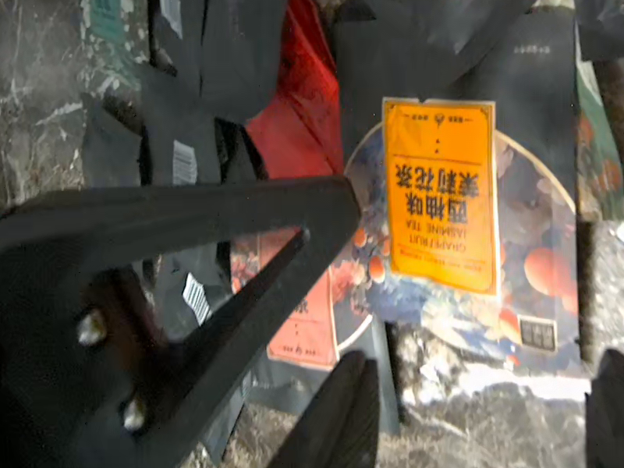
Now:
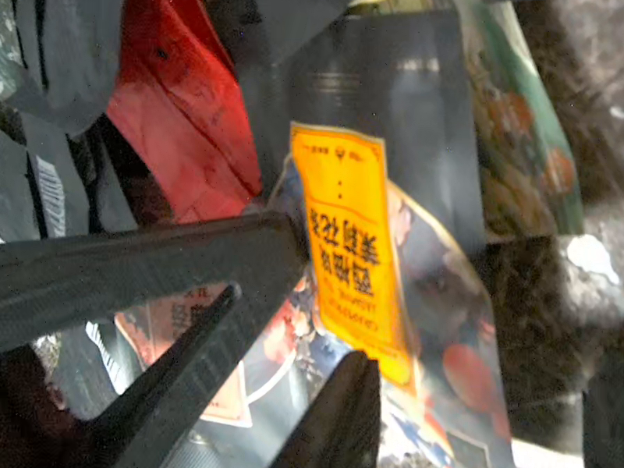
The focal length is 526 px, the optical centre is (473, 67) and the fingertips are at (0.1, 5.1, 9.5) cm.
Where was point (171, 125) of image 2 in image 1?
[286, 122]
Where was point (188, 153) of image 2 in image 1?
[296, 145]
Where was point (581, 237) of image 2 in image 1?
out of view
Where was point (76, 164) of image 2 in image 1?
[217, 148]
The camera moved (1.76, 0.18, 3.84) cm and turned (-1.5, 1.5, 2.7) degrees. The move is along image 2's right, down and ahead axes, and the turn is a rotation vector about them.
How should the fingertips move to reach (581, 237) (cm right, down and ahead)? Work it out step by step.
Same point in image 1: out of view, so can't triangulate
Depth by eye ≈ 9.5 cm
Right of the camera ≈ 1.9 cm
Down from the camera ≈ 2.9 cm
From the fingertips = (right, down, depth) − fingertips = (1.9, 2.9, 9.5) − (0.1, 5.1, 9.5) = (1.8, -2.2, 0.0) cm
Is that point where the fingertips would close? no
